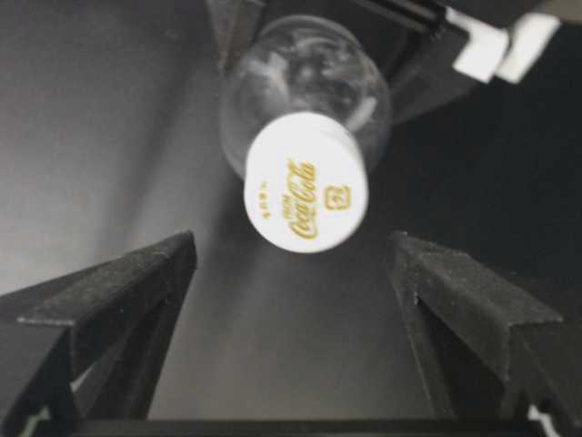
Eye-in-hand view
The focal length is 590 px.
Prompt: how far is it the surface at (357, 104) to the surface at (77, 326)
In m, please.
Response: 0.142

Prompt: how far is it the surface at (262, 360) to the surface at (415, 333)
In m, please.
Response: 0.271

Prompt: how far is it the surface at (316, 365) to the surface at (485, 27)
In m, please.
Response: 0.245

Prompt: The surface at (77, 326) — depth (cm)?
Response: 9.0

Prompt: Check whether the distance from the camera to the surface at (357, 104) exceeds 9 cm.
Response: yes

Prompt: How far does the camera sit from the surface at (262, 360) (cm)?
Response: 39.4

